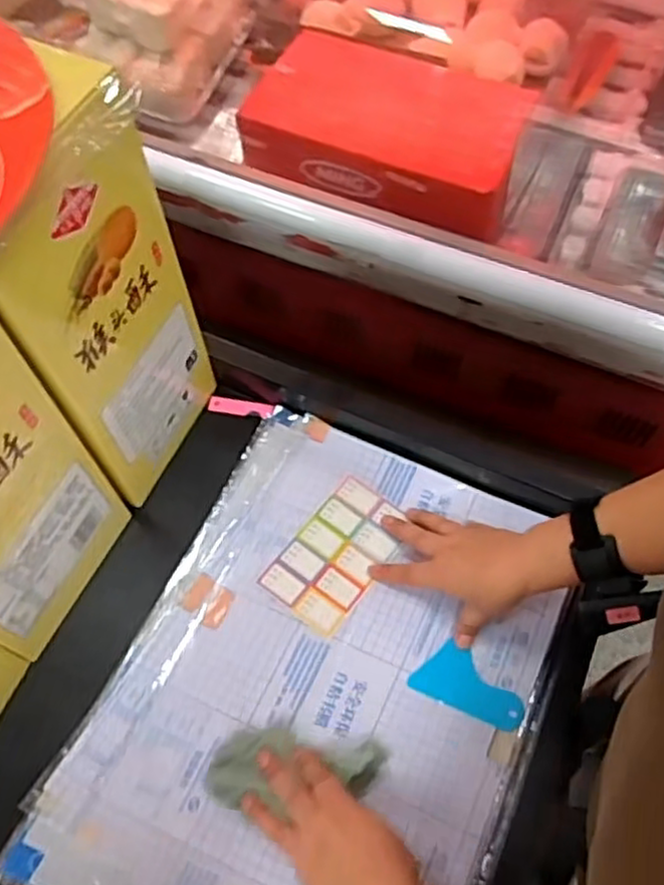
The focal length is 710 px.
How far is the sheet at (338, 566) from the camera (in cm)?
68.2
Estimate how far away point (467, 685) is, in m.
0.623
